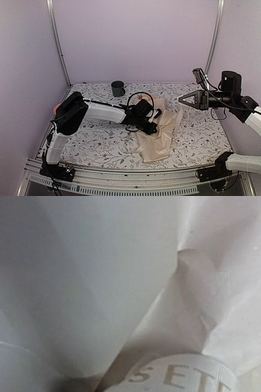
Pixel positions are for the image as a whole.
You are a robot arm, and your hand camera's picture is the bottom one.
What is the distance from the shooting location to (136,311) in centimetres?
10.1

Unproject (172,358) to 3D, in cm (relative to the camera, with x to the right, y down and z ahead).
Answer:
(1.4, 2.1, 8.5)

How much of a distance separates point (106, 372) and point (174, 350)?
2.8cm

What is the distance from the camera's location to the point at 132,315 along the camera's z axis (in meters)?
0.100

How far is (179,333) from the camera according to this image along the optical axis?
97mm

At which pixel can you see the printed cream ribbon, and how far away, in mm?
[193,387], 74 mm

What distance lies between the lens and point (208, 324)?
0.090 meters

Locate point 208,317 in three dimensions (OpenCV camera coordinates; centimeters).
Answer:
(2.7, 0.8, 9.0)

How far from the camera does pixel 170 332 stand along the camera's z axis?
9.9cm

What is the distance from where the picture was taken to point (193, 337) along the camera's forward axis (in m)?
0.093

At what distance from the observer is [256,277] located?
0.089 metres

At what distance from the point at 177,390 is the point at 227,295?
3.7cm

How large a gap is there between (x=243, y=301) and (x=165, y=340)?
33 mm

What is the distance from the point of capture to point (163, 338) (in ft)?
0.327
